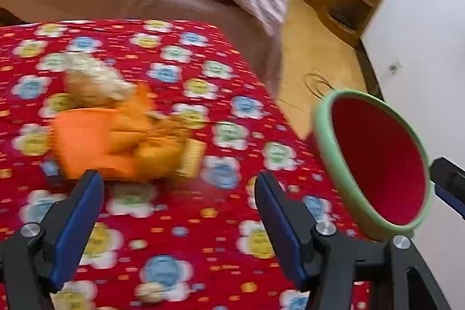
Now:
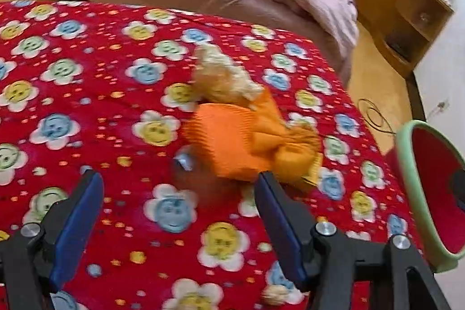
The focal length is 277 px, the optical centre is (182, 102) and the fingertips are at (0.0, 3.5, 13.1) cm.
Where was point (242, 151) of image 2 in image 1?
[97, 152]
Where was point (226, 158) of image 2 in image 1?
[79, 161]
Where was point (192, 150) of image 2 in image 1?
[53, 156]
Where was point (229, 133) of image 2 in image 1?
[85, 136]
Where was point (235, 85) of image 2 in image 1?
[102, 87]
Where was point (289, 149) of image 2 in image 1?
[152, 143]
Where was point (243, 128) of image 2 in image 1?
[100, 129]
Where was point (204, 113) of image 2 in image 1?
[59, 120]
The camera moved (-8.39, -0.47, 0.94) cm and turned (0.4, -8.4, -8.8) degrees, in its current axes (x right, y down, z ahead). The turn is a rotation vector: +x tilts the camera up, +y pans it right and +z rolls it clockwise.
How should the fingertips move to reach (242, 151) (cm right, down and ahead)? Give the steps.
Same point in image 1: (97, 152)
Lens distortion: small
With the camera's turn undone = (97, 152) rotated by (-0.4, 8.4, 8.8) degrees = (133, 142)
Parallax in x = 133 - 242 = -109 px
Pixels from centre = 133 - 182 = -49 px
Depth = (focal length · move right - pixels from centre · move ahead) / parallax = (277 · (-8.39) - (-49) · 0.94) / (-109) = (-2324.03 - (-46.06)) / (-109) = -2277.97 / (-109) = 20.9 cm
Right of the camera = (x - centre x) · depth / focal length = (242 - 182) · 20.9 / 277 = 4.5 cm
Down from the camera = (y - centre y) · depth / focal length = (151 - 102) · 20.9 / 277 = 3.7 cm
Offset = (right, down, depth) - fingertips = (4.5, 3.7, 20.9) - (0.0, 3.5, 13.1) = (4.5, 0.2, 7.8) cm
Would closing now pinch that exact spot? no
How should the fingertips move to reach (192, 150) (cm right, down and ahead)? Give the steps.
Same point in image 1: (53, 156)
Lens distortion: too large to triangulate
Estimated depth ≈ 21.1 cm
Right of the camera = (x - centre x) · depth / focal length = (192 - 182) · 21.1 / 277 = 0.8 cm
Down from the camera = (y - centre y) · depth / focal length = (150 - 102) · 21.1 / 277 = 3.7 cm
Offset = (right, down, depth) - fingertips = (0.8, 3.7, 21.1) - (0.0, 3.5, 13.1) = (0.8, 0.2, 8.0) cm
Would closing now pinch that exact spot? no
